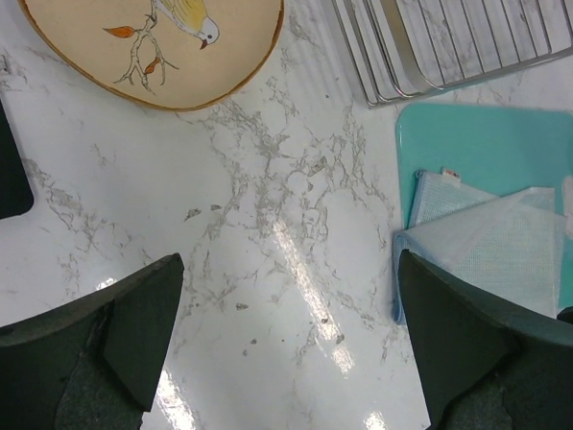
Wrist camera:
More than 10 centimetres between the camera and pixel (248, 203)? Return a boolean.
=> True
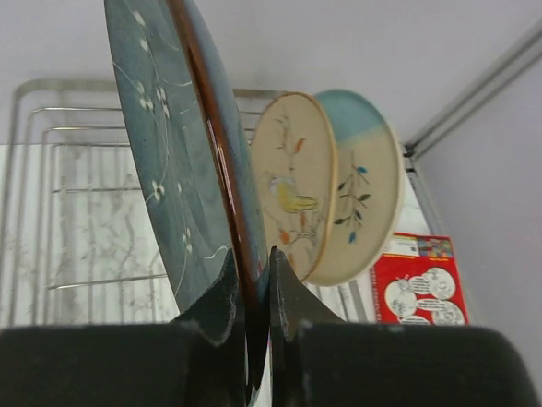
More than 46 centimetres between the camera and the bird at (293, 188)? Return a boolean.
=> False
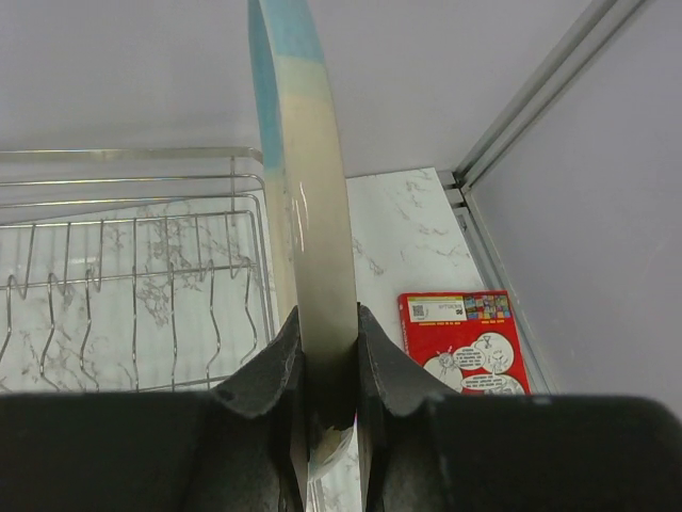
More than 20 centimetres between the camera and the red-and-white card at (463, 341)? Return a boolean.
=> True
